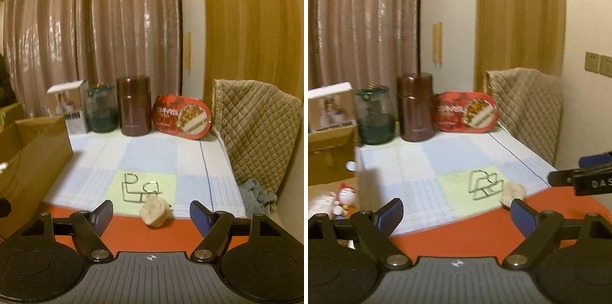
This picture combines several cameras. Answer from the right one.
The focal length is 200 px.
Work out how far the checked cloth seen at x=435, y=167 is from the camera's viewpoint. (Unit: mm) 490 mm.
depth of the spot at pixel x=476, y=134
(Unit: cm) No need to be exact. 65 cm.
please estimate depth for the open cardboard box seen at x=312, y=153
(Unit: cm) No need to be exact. 36 cm.
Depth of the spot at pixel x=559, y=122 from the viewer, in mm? 915 mm.
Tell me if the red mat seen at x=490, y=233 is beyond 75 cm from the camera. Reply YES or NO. NO.
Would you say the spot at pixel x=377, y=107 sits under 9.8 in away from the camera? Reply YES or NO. NO.
